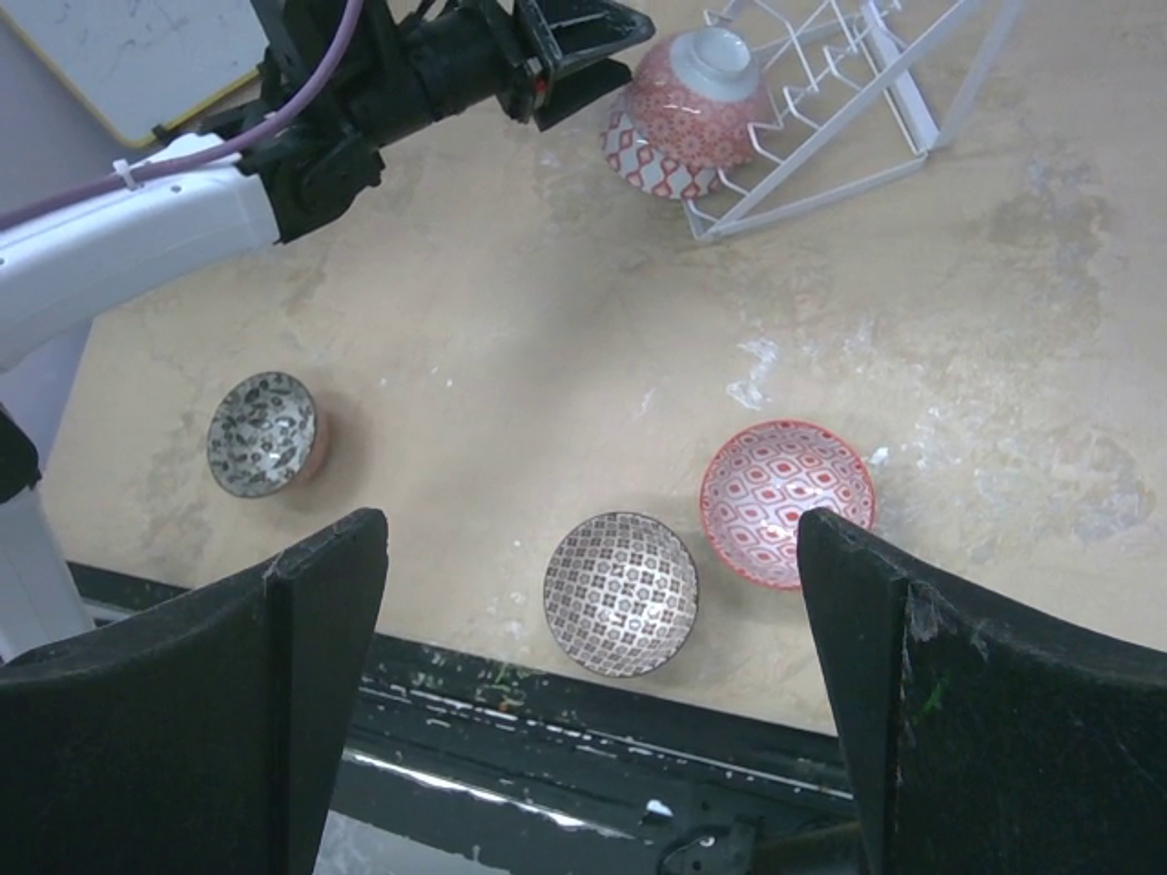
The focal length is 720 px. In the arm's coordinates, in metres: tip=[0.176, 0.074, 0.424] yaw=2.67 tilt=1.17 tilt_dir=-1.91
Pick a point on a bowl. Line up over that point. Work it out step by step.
Bowl: pixel (779, 469)
Where the gripper would land: (755, 602)
Offset right in the picture: about 0.025 m
Offset up in the picture: about 0.095 m
Picture right, in the arm's axes = (cos(yaw), sin(yaw)) = (cos(2.67), sin(2.67)) = (-0.891, 0.454)
Picture up, in the arm's axes = (-sin(yaw), cos(yaw)) = (-0.454, -0.891)
Move = offset right * picture right + offset up * picture up = 0.025 * (-0.891, 0.454) + 0.095 * (-0.454, -0.891) = (-0.065, -0.073) m
Target = tip + move = (0.176, 0.074) + (-0.065, -0.073) = (0.111, 0.001) m
Distance to move = sqrt((-0.065)^2 + (-0.073)^2) = 0.098 m
Lined up before the move (within 0.02 m)? 0.098 >= 0.02, so no
